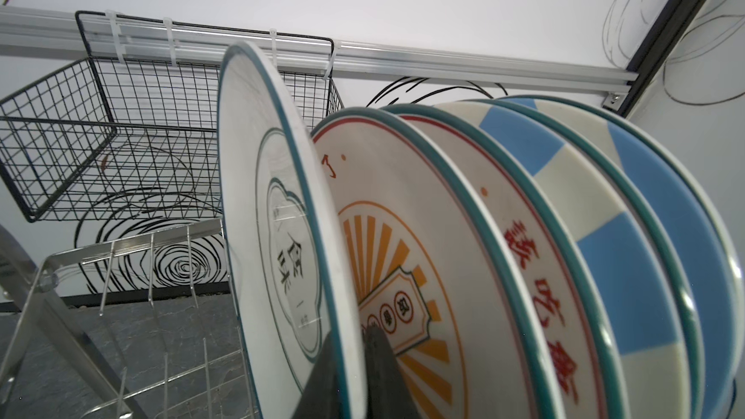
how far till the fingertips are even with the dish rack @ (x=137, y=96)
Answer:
Estimated 11.3in.
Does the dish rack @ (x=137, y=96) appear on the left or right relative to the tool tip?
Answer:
My answer: left.
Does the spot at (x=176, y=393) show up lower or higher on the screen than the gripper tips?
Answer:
The spot at (x=176, y=393) is lower in the shot.
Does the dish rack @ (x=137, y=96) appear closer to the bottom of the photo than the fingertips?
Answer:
No.
